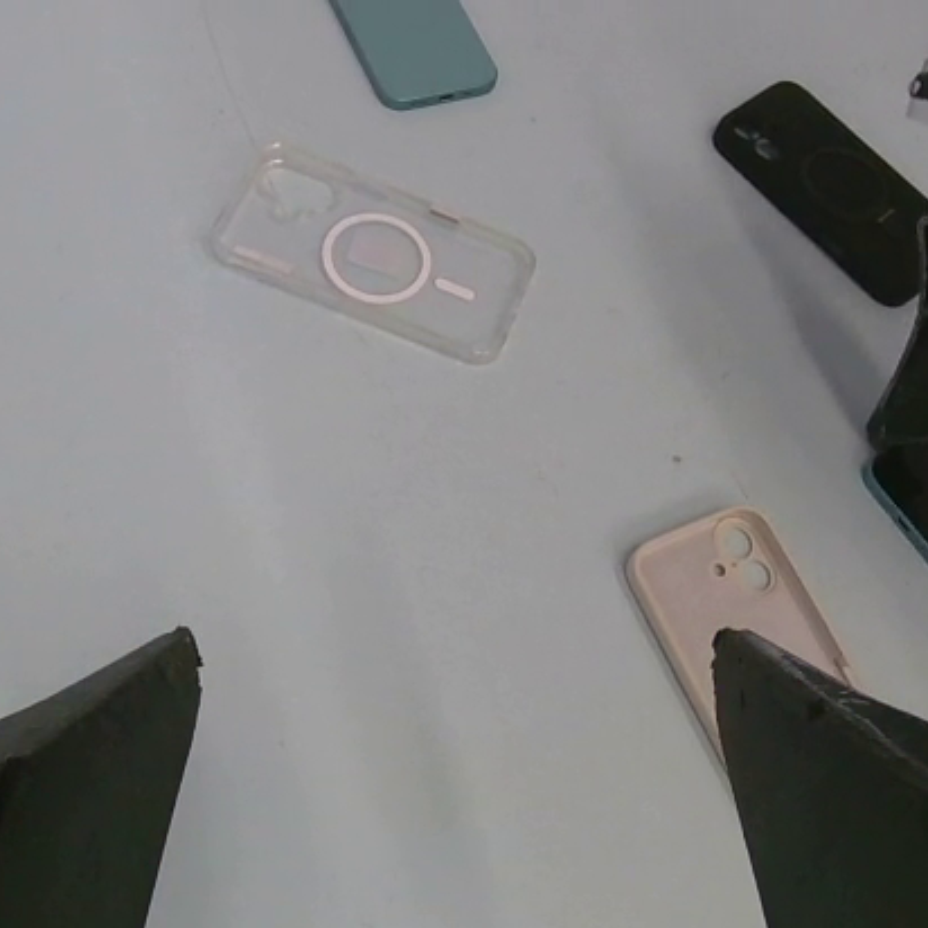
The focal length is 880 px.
is the beige phone case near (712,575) on the gripper's right side
Reply YES or NO.
Answer:
YES
